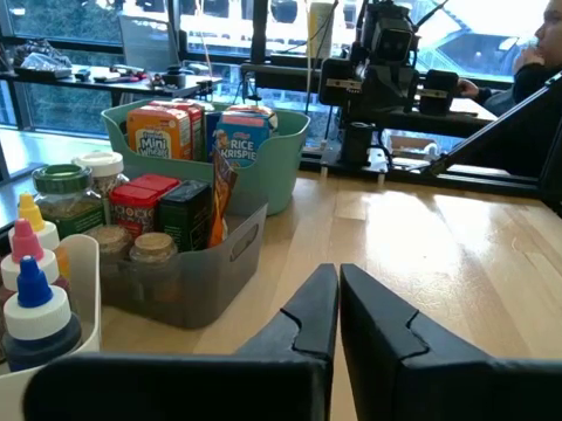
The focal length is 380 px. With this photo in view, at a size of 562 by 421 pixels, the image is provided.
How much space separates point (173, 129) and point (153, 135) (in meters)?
0.031

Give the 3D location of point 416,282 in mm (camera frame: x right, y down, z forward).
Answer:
(149, 79, 409)

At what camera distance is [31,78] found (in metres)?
1.999

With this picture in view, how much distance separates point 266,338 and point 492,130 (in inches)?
27.74

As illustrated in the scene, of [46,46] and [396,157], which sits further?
[46,46]

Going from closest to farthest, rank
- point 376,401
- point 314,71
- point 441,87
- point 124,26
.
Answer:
point 376,401, point 441,87, point 314,71, point 124,26

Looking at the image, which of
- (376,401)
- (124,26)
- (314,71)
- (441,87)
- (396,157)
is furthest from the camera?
(124,26)

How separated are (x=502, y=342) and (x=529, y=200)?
45.2cm

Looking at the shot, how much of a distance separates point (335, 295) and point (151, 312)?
28.2 cm

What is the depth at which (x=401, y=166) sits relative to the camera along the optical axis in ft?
2.393

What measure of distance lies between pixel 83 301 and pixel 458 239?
0.452 m

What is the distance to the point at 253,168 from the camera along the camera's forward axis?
499 mm

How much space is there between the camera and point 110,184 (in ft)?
1.211

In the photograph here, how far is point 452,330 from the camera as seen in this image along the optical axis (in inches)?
13.45

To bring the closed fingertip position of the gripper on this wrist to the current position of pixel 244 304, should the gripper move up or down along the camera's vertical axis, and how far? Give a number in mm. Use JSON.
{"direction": "down", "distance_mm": 69}

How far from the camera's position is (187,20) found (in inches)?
126.26

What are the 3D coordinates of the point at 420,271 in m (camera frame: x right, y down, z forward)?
(0.162, 0.071, 0.430)

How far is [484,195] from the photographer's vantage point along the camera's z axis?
677mm

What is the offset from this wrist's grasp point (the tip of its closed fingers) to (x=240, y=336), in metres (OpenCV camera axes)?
(-0.050, 0.087, 0.214)

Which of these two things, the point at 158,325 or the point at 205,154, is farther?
the point at 205,154

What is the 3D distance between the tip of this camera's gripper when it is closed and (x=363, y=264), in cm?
34.0

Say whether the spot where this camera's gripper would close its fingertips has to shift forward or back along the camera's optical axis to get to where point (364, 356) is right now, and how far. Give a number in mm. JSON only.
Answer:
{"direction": "back", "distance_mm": 34}

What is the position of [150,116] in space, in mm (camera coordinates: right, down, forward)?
(-175, -127, 520)

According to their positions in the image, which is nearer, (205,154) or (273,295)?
(273,295)

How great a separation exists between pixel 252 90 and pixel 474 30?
8.384 ft

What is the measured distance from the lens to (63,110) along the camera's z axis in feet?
11.972

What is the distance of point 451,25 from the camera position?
9.620ft
